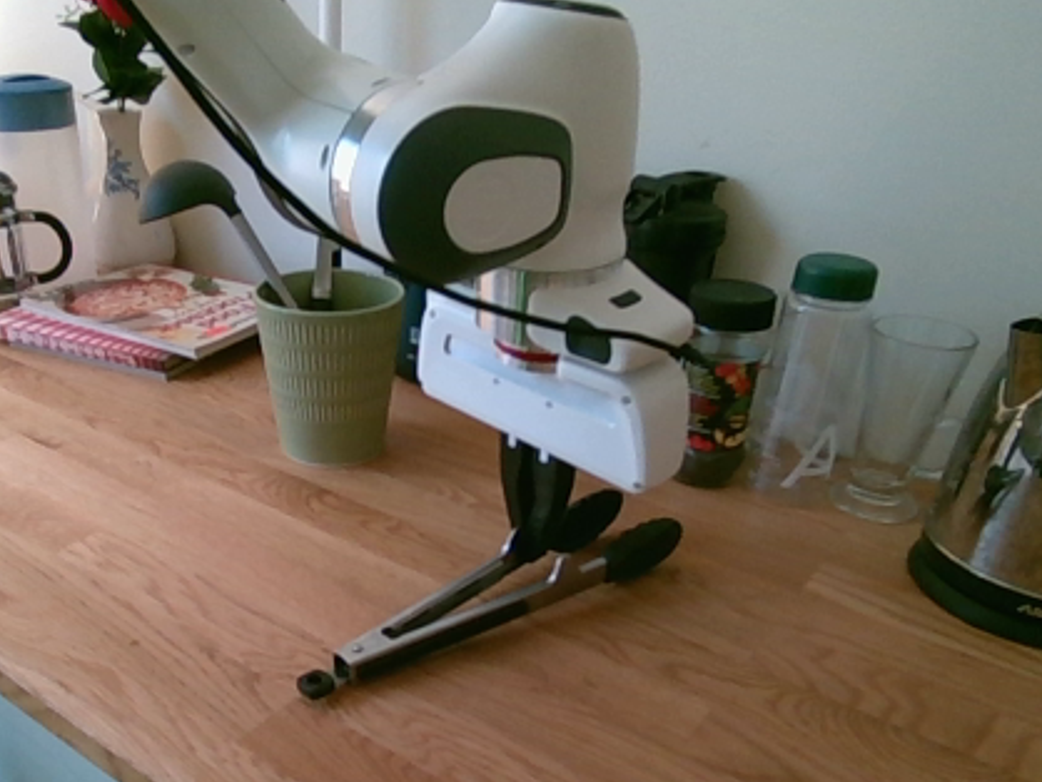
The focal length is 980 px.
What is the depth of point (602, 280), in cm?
55.1
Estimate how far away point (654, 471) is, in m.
0.562
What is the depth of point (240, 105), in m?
0.522
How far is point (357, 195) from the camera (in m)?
0.479
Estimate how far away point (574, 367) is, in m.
0.560
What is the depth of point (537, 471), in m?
0.644
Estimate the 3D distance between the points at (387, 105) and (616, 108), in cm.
12.2
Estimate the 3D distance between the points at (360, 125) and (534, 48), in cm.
9.2
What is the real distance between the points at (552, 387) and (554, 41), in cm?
19.3
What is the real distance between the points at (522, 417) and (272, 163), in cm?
21.4
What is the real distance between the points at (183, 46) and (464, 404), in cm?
28.1
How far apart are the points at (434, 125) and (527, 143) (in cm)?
4.7
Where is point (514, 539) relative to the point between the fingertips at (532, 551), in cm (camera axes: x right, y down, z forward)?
-1.3, -0.9, -0.6
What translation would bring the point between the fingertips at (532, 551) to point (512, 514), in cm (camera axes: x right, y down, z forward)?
-1.6, -2.6, -1.5
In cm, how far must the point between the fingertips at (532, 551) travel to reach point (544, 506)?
5.4
